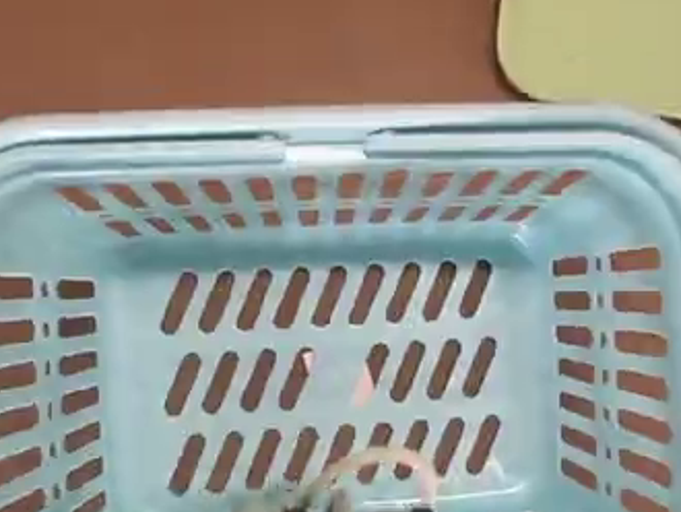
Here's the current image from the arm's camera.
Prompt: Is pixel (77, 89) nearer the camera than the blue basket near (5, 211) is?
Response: No

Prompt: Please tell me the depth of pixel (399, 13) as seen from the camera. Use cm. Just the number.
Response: 48.5

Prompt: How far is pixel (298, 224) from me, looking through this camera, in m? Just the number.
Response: 0.420

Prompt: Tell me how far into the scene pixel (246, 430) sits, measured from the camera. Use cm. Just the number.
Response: 46.9

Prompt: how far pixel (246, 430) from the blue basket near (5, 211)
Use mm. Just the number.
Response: 202

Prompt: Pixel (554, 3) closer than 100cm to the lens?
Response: Yes

